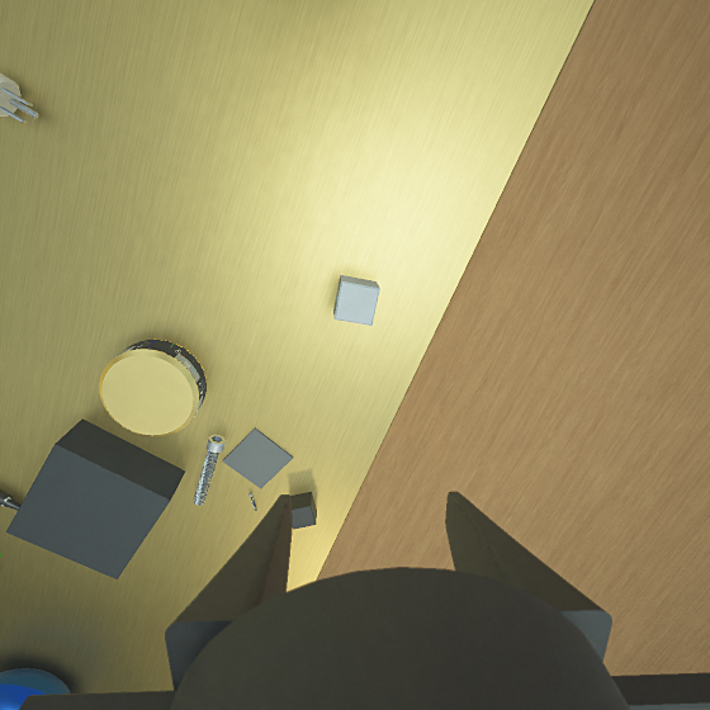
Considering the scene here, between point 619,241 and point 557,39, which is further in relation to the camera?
point 619,241

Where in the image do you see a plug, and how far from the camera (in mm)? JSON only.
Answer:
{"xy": [10, 102], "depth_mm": 323}

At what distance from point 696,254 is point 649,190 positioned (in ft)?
0.791

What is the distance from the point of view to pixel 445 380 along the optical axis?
1320 millimetres

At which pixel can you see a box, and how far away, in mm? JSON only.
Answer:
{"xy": [95, 498], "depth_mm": 404}

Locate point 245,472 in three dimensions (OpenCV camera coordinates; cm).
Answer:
(-11.3, 12.1, 45.5)

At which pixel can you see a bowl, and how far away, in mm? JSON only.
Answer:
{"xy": [27, 680], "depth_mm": 497}

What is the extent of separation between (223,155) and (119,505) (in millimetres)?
324

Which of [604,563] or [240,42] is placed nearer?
[240,42]

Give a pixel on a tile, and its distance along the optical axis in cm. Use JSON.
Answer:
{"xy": [258, 458], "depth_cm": 45.0}

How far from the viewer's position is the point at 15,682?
0.490 meters

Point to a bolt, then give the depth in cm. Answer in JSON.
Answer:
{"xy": [208, 467], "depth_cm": 43.7}

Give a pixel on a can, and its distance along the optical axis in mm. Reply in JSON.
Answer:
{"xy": [154, 388], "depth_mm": 383}

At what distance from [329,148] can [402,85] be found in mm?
74

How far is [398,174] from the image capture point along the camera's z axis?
0.368 metres

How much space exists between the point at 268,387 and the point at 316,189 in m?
0.187

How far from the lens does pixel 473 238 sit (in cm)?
39.0

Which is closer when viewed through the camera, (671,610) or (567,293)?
(567,293)

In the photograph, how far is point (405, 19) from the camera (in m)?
0.331

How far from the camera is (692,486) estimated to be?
150.9 cm

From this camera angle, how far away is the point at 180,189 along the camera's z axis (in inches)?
14.27

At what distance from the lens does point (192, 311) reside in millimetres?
397

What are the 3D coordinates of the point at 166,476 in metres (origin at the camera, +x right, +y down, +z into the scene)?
(-0.184, 0.118, 0.431)
